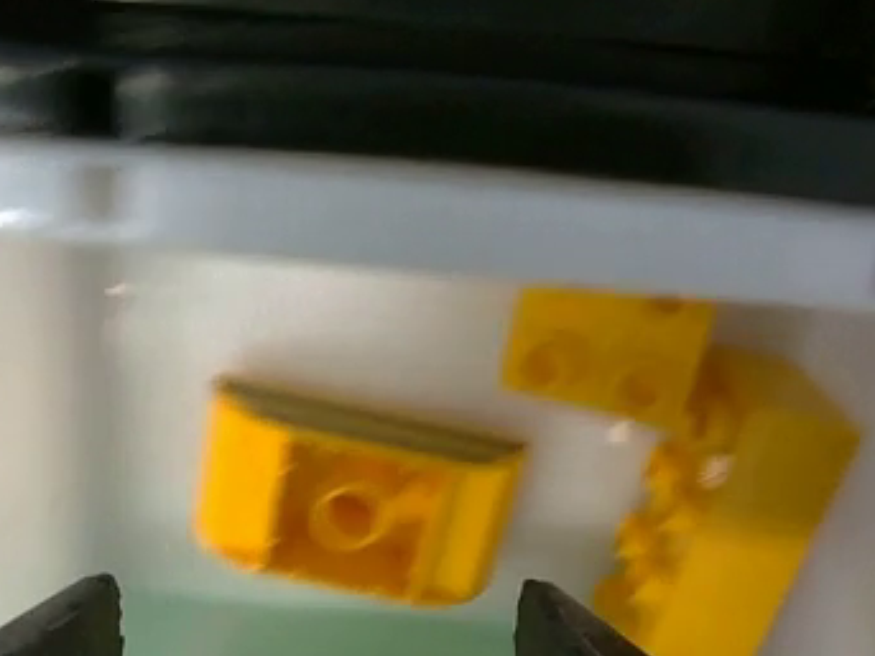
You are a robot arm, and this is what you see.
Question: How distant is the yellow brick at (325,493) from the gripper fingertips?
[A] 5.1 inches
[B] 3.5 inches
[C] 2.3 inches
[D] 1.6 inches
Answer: D

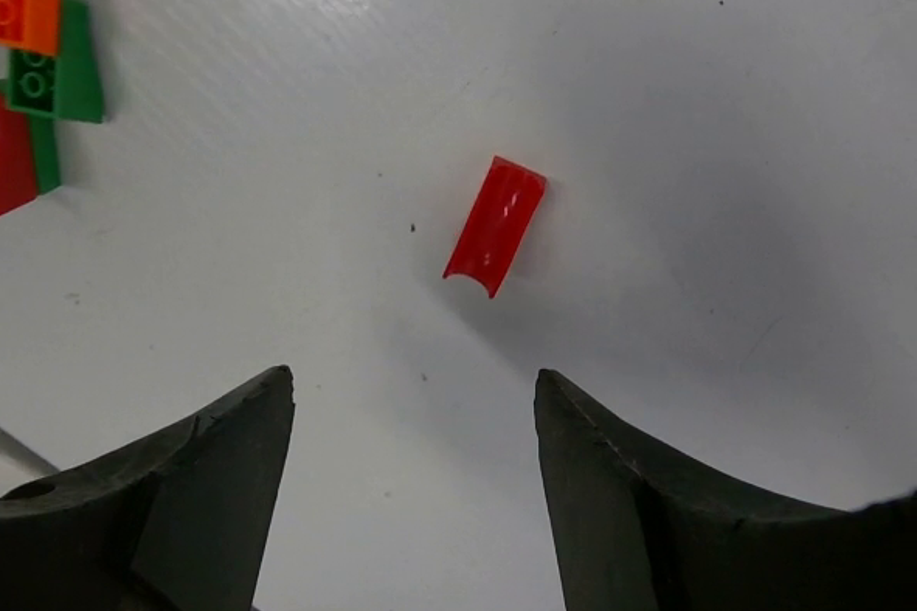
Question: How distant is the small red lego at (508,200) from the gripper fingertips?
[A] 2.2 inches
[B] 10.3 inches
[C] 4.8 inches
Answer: A

